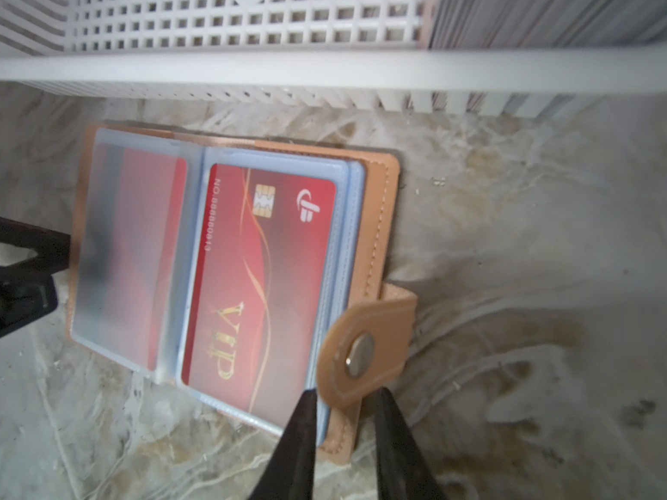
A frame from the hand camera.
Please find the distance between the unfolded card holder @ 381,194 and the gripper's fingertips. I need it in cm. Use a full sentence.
The unfolded card holder @ 381,194 sits 6.6 cm from the gripper's fingertips.
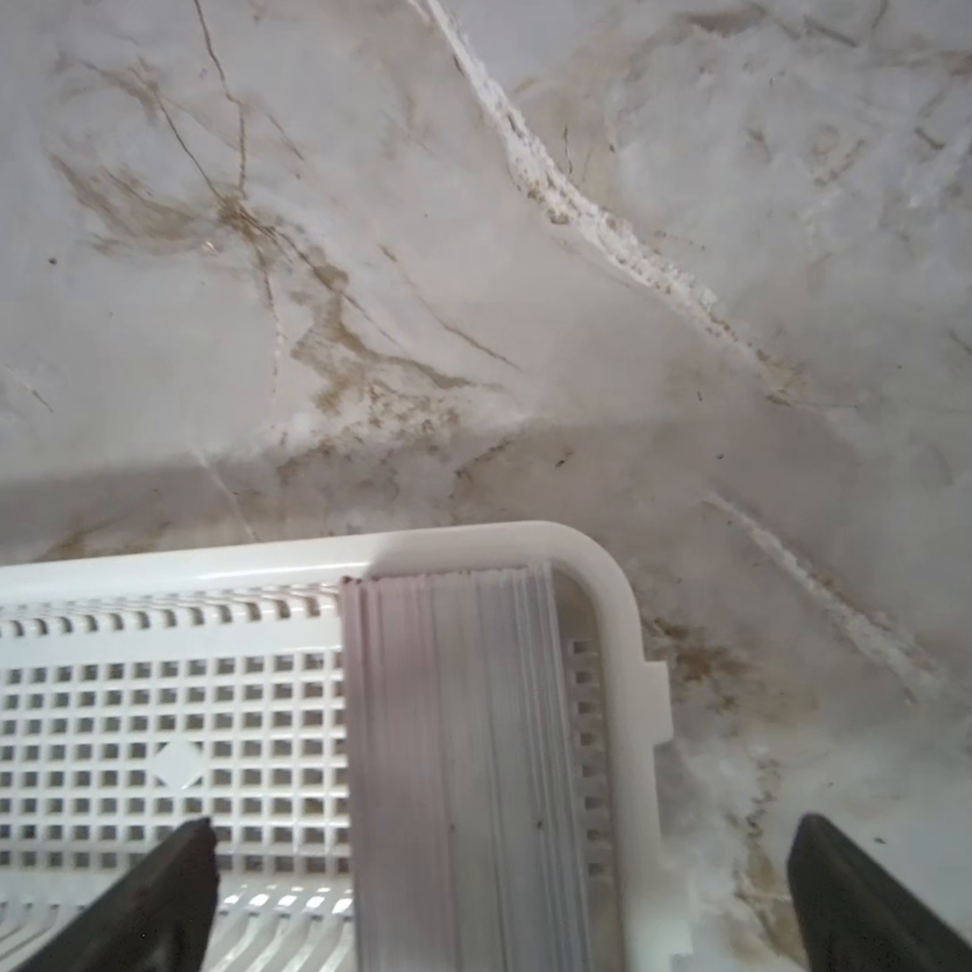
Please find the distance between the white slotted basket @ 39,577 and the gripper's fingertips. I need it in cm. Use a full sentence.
The white slotted basket @ 39,577 sits 13.4 cm from the gripper's fingertips.
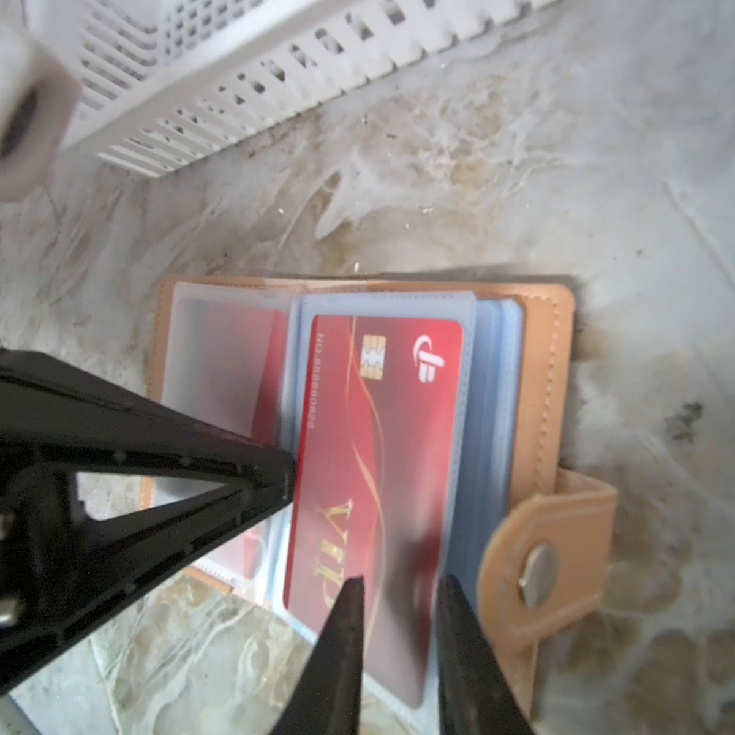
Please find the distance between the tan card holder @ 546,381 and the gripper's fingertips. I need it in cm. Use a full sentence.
The tan card holder @ 546,381 sits 5.8 cm from the gripper's fingertips.
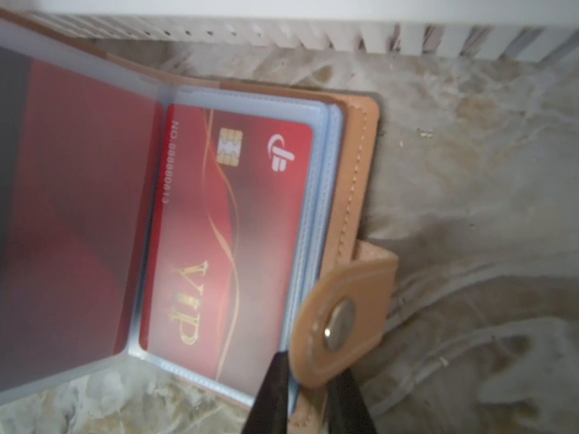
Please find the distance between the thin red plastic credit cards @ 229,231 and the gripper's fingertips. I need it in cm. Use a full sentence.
The thin red plastic credit cards @ 229,231 sits 4.8 cm from the gripper's fingertips.
